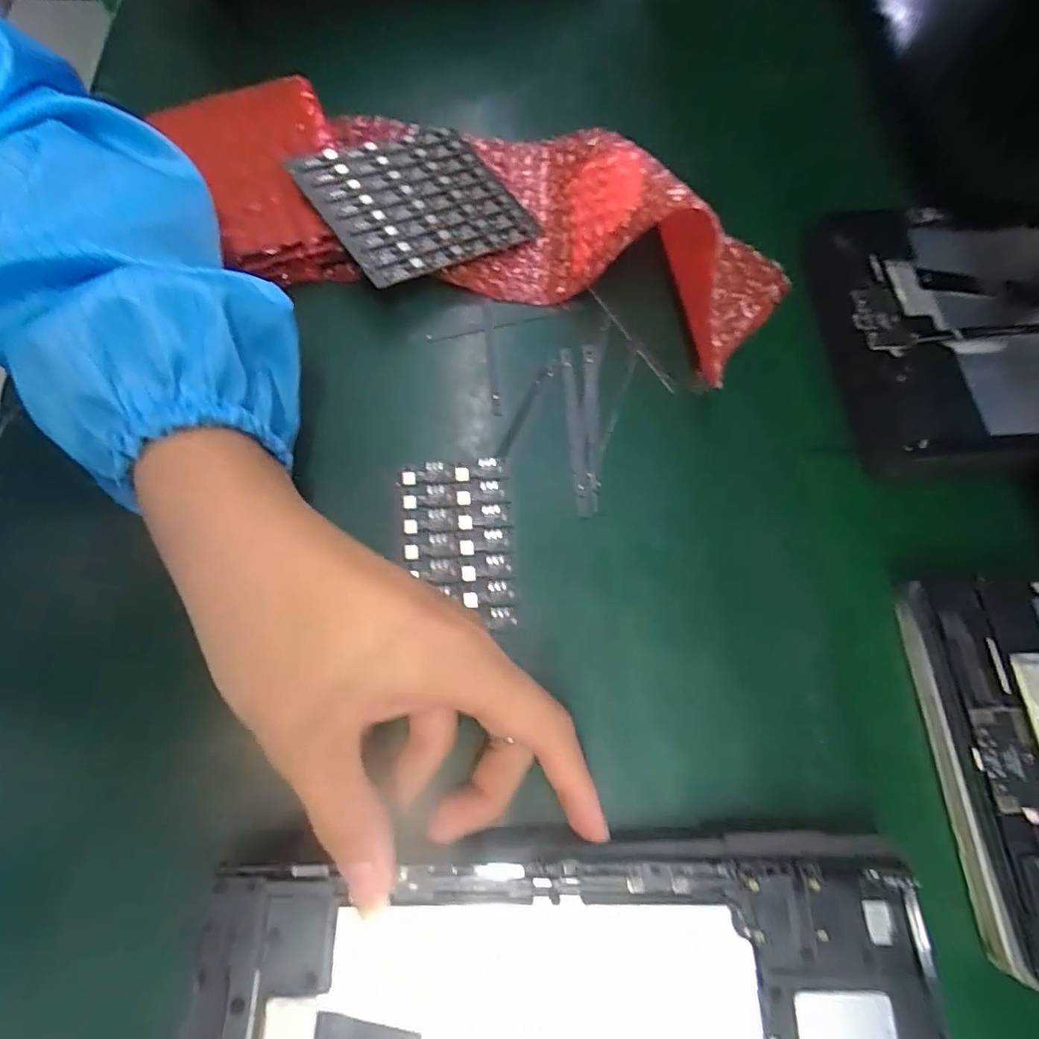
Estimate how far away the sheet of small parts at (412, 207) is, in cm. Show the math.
Endpoints: (286, 164), (538, 231)
Real size ~ 14.3 cm
Size in pixels = sqrt((538 - 286)**2 + (231 - 164)**2) = 261 px
Focal length ~ 570 px
Distance = focal length * real size / size in pixels = 570 * 14.3 / 261 = 31.2 cm
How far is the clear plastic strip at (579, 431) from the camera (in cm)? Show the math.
Endpoints: (582, 346), (585, 518)
Real size ~ 8.6 cm
Size in pixels = sqrt((585 - 582)**2 + (518 - 346)**2) = 172 px
Distance = focal length * real size / size in pixels = 570 * 8.6 / 172 = 28.5 cm
